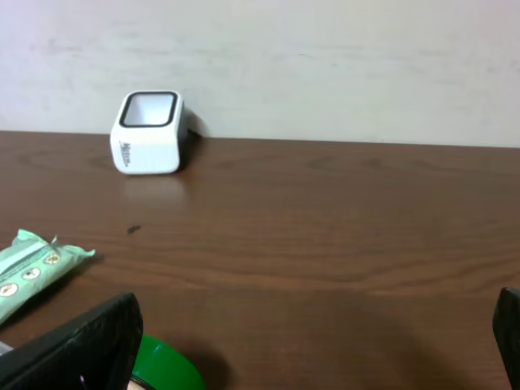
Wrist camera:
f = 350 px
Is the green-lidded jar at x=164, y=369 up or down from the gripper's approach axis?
It's down in the gripper's frame.
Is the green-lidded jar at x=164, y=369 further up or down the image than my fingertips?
The green-lidded jar at x=164, y=369 is further down in the image.
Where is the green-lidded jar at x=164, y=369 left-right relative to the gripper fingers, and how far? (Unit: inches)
Close to 3.2 inches to the left.
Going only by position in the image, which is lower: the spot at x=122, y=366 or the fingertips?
The spot at x=122, y=366 is lower in the image.
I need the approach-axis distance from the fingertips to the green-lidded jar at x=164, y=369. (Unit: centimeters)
Roughly 6.1 centimeters.
